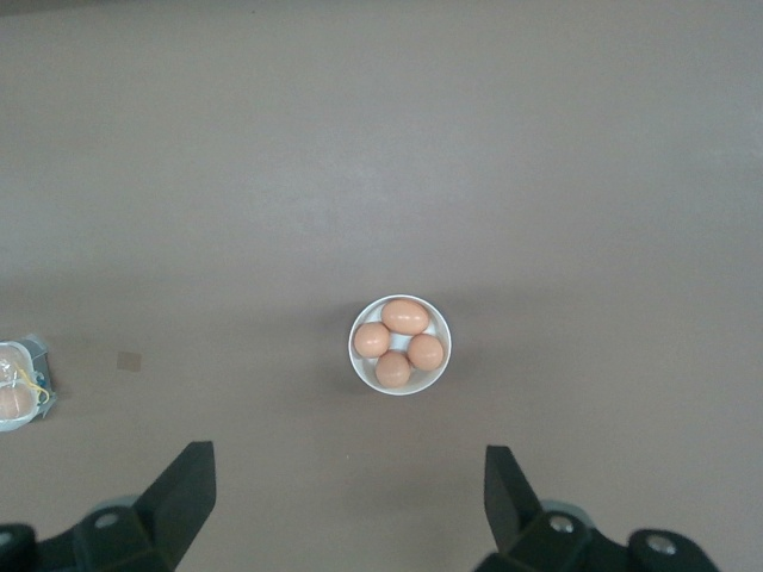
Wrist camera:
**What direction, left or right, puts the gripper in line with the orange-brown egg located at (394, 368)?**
Right for the orange-brown egg located at (394, 368).

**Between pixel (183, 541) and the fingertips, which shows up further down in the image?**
Pixel (183, 541) is further down in the image.

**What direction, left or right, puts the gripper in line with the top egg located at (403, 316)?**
Right for the top egg located at (403, 316).

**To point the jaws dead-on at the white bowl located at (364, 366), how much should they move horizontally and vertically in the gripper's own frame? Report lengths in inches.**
The in-plane displacement from the gripper axis to the white bowl located at (364, 366) amounts to 0.4 in to the left and 3.1 in down.

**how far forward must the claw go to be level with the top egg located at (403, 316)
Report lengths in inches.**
That'd be 14.7 in.

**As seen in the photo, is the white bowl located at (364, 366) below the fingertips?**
No.

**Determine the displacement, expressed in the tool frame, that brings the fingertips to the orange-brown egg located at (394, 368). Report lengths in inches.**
It's 1.0 in to the right, 3.0 in down and 14.4 in forward.

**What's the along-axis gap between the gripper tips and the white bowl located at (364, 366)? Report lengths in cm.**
Roughly 37.8 cm.

